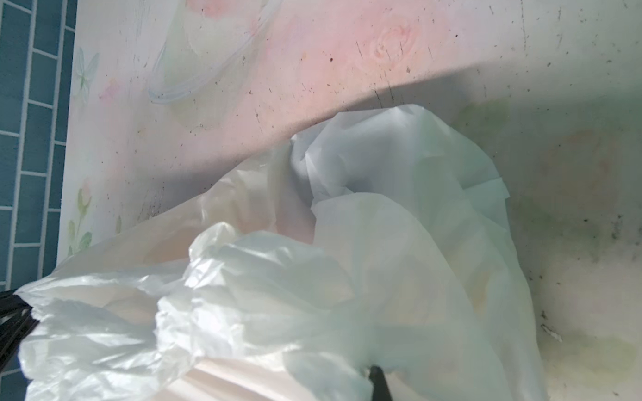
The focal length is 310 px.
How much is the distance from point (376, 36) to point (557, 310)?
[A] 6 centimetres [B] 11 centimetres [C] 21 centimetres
[C] 21 centimetres
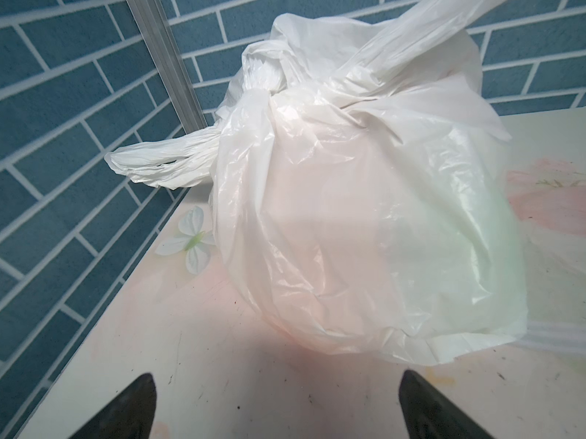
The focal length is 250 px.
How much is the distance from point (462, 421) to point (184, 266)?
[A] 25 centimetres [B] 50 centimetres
[A] 25 centimetres
